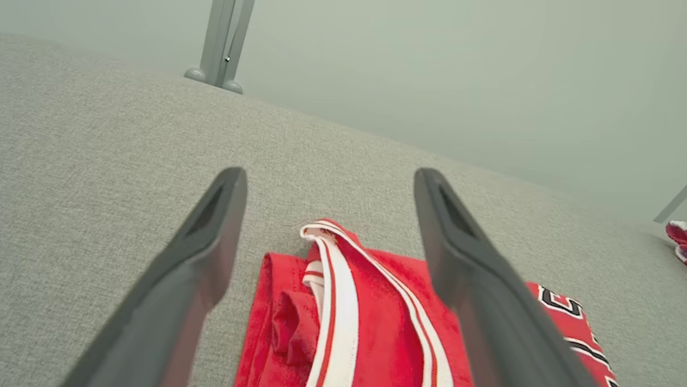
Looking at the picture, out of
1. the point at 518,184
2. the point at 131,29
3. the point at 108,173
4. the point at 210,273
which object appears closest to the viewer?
the point at 210,273

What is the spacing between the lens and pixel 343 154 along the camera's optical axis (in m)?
0.392

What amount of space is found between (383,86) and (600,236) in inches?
15.76

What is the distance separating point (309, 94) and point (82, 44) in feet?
1.275

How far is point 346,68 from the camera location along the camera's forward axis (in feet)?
2.277

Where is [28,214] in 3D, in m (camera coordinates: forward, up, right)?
(0.220, -0.012, -0.173)

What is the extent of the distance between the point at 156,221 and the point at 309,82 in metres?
0.509

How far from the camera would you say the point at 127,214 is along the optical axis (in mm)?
243

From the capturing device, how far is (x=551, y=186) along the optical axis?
2.696 feet

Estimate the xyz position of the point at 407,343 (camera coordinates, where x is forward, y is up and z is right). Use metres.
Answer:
(0.219, -0.074, 0.033)

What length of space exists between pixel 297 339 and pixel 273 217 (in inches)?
4.25

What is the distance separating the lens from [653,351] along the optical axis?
12.72 inches

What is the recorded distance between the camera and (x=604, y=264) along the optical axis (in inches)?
15.81

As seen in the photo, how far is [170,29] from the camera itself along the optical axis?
0.635 meters

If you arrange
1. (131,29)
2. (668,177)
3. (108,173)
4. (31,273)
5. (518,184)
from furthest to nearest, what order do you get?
(668,177) > (131,29) > (518,184) > (108,173) > (31,273)

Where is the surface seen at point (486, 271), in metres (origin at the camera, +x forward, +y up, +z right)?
(0.076, -0.013, 0.025)

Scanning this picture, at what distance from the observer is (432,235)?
0.088 metres

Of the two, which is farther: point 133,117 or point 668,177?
point 668,177

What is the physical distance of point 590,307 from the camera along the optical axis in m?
0.334

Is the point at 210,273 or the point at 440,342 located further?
the point at 440,342

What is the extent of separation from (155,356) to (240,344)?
15.7cm

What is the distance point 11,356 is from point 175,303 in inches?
6.24

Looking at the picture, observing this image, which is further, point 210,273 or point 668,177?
point 668,177
